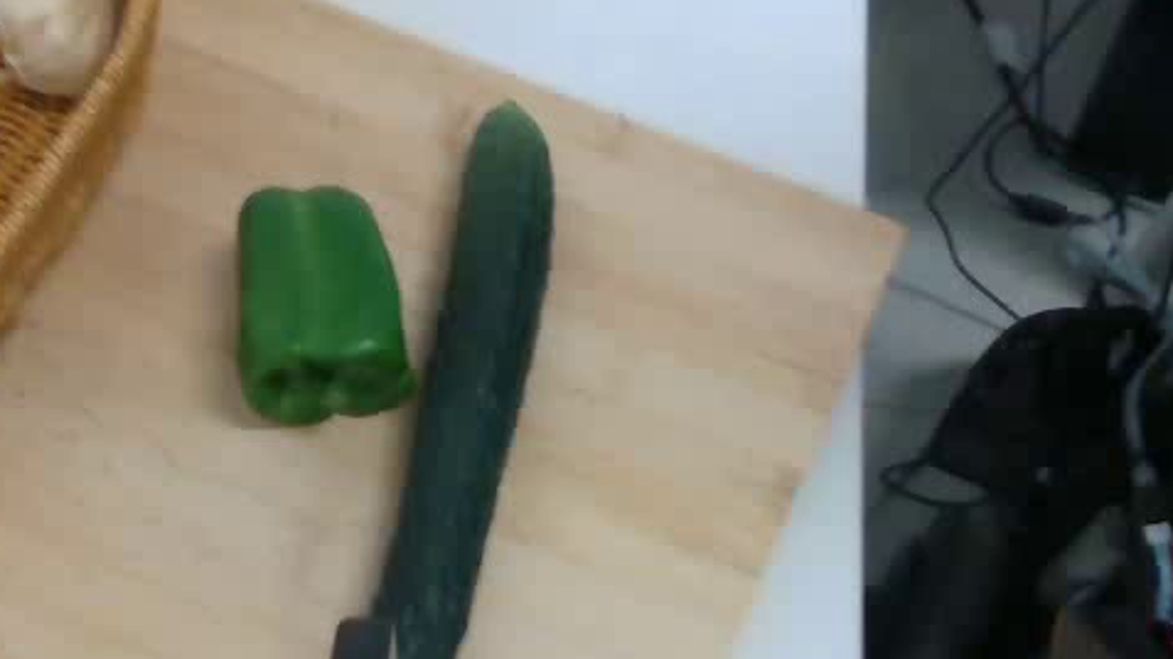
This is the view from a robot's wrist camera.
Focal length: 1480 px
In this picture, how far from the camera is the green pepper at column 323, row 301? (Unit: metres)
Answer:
0.531
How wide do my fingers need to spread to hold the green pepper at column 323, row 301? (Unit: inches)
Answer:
2.3
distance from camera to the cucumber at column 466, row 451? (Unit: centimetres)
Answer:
54.1
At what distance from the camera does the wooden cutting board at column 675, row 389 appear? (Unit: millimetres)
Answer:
588
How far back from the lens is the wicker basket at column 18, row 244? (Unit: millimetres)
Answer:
531
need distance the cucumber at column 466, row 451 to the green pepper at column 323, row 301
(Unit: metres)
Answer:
0.074
